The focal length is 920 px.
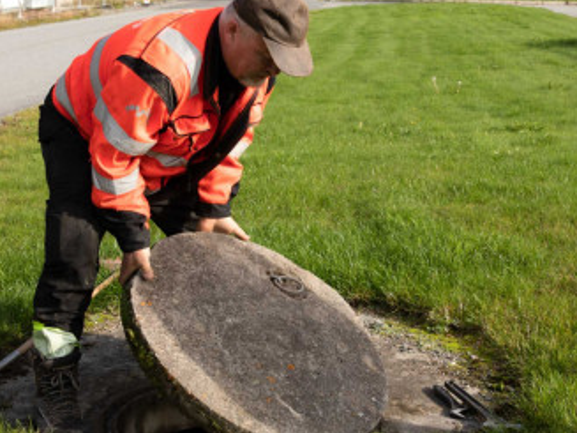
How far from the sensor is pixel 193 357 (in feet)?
11.1

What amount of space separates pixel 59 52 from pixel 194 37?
57.2 ft

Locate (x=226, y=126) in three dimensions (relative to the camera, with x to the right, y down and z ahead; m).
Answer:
(-0.24, -0.35, 3.50)

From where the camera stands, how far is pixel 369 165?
8.25m

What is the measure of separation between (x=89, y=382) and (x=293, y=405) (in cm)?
108

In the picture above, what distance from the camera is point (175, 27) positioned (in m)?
3.20

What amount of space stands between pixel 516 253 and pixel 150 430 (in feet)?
8.50

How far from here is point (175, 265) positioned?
3.73 m

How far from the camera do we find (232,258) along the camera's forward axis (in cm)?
395

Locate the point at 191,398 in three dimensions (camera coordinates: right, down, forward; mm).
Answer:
(-335, 626, 3208)

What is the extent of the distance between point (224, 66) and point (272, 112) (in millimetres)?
8779

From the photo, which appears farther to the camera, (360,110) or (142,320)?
(360,110)

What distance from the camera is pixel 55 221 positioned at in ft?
11.1

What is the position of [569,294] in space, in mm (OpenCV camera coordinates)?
(1506, 415, 4924)

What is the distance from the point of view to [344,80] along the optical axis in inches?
590

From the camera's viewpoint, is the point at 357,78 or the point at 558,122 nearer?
the point at 558,122

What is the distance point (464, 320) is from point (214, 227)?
4.69 feet

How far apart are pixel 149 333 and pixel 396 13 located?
3064 centimetres

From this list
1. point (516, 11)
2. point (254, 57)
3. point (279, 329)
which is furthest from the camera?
point (516, 11)

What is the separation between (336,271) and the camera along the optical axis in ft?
17.2

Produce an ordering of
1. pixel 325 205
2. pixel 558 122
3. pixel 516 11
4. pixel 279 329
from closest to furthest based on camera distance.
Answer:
pixel 279 329 → pixel 325 205 → pixel 558 122 → pixel 516 11

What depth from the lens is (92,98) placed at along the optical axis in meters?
3.36

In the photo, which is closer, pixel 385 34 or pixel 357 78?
pixel 357 78
